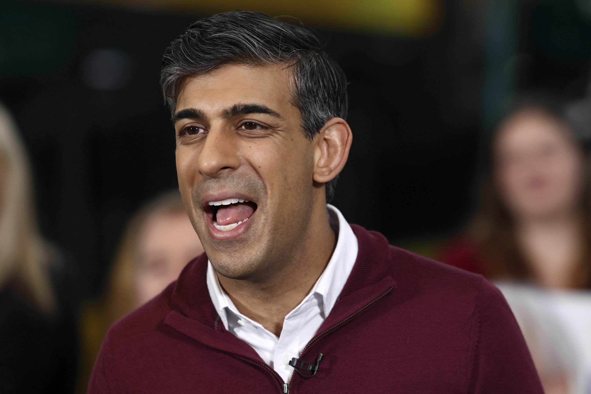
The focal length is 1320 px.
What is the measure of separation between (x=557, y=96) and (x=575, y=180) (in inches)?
123

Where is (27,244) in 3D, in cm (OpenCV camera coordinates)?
(-125, 22, 618)

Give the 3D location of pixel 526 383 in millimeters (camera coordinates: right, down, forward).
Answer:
(519, 419, 2965)

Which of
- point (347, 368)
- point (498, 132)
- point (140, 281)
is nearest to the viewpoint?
point (347, 368)

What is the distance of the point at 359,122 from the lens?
10.2 m

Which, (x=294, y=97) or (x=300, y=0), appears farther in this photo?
(x=300, y=0)

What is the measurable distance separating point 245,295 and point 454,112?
817cm

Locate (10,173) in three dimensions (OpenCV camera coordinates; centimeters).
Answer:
(-130, -11, 604)

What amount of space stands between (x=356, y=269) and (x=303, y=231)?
172 millimetres

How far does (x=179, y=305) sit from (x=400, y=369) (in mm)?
580

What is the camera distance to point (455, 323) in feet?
9.61

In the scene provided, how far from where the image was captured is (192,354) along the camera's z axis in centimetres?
298

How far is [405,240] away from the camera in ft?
36.0

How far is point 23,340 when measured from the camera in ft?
19.4

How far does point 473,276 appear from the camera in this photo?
3115 mm

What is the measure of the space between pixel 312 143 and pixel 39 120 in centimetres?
512

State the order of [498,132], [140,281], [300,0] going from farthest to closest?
[300,0], [498,132], [140,281]

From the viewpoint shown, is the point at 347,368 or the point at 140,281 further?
the point at 140,281

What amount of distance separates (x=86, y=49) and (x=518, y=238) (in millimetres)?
3199

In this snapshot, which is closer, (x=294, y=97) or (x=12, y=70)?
(x=294, y=97)

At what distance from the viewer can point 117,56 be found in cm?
847

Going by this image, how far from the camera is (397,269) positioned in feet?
10.3

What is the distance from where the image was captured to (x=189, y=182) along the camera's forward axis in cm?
286
